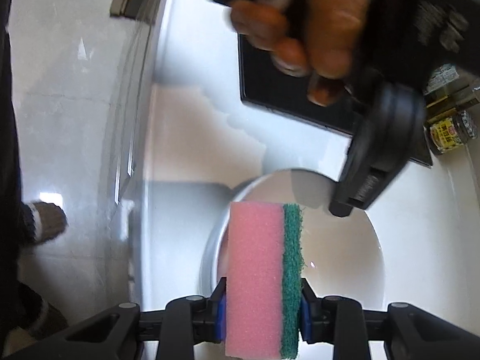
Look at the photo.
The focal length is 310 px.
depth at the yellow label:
532 mm
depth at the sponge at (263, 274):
122 mm
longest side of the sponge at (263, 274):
66 mm
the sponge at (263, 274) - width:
30 mm
